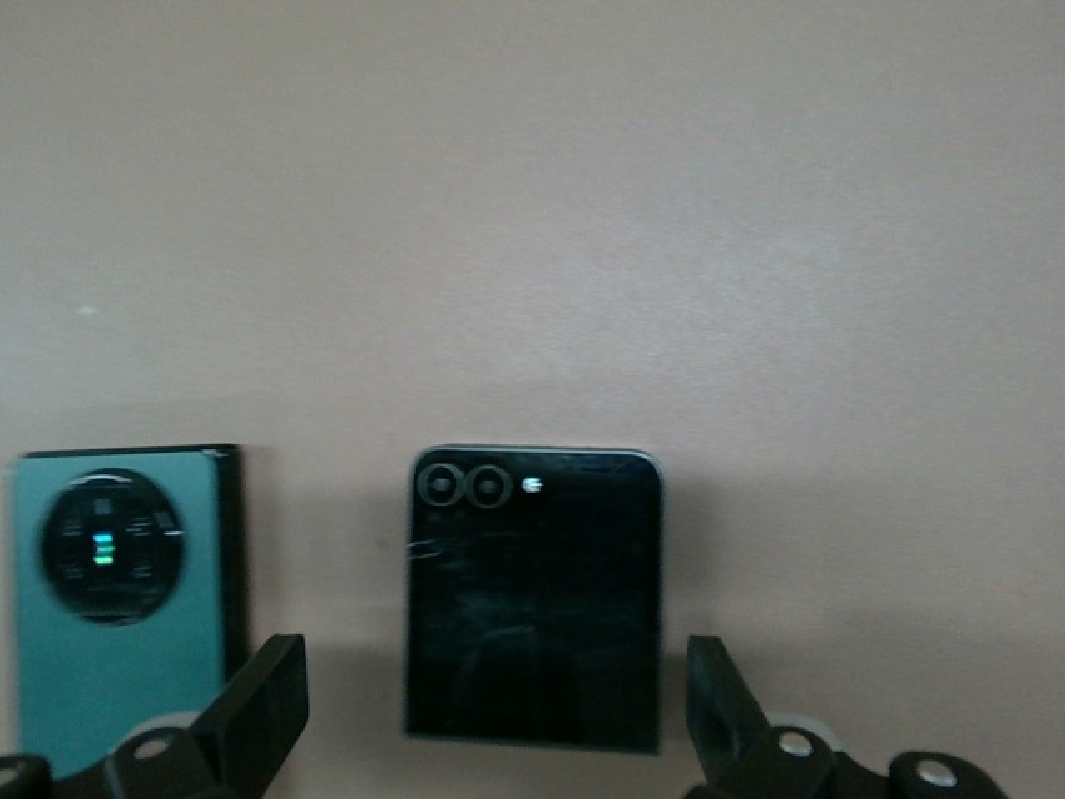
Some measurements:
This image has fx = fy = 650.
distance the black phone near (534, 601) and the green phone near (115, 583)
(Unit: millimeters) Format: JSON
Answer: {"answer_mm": 128}
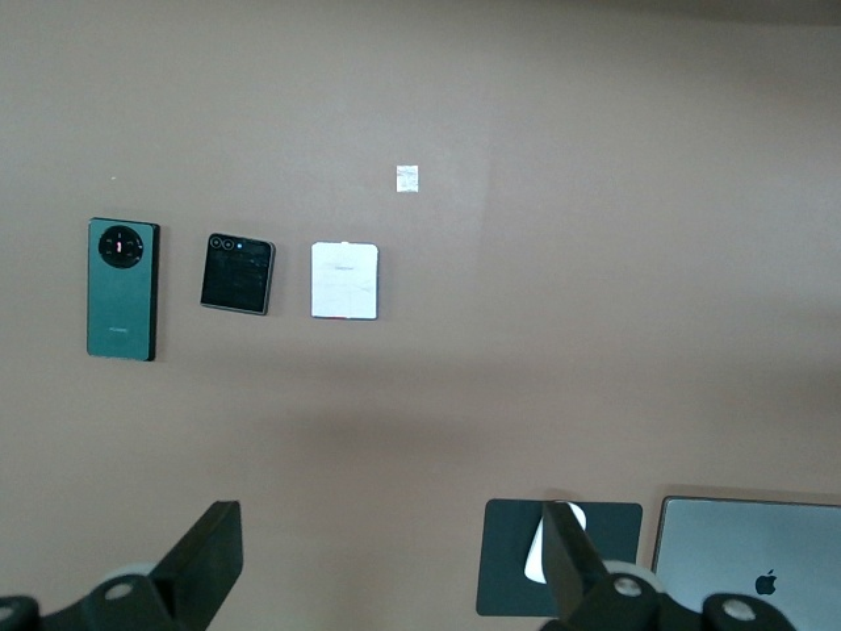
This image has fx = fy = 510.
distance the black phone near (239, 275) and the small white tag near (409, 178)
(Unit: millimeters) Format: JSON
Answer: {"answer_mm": 221}
